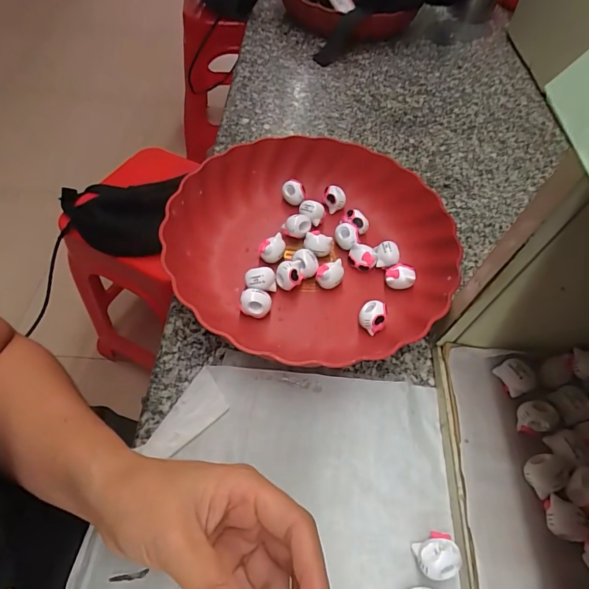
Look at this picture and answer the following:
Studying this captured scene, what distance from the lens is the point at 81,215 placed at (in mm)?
697

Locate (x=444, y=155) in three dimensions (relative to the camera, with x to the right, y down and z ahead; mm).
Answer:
(184, -170, 476)

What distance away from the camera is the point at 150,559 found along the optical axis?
0.553ft

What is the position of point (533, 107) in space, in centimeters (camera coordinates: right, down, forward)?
(33.8, -26.4, 54.9)

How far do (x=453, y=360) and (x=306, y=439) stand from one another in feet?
0.42

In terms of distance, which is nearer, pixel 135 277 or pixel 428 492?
pixel 428 492

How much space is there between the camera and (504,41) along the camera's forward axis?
67.1 centimetres

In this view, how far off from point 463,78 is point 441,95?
0.221ft

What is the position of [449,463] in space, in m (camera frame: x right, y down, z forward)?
(0.106, 0.115, 0.265)

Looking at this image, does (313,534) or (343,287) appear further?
(343,287)

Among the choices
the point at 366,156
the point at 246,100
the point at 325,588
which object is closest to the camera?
the point at 325,588

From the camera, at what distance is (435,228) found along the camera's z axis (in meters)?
0.35

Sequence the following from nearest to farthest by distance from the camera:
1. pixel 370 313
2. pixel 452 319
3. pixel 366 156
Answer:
pixel 452 319 < pixel 370 313 < pixel 366 156

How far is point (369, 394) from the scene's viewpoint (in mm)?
290

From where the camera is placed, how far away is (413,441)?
278 millimetres

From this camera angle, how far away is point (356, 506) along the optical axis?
0.26 metres

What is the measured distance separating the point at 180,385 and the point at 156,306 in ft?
1.51

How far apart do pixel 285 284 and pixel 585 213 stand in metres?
0.21

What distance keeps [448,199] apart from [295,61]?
0.34m

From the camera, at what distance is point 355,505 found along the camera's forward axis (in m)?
0.26

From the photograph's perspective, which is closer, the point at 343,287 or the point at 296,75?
the point at 343,287

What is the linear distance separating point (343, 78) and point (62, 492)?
585 millimetres

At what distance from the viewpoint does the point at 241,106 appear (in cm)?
50.7
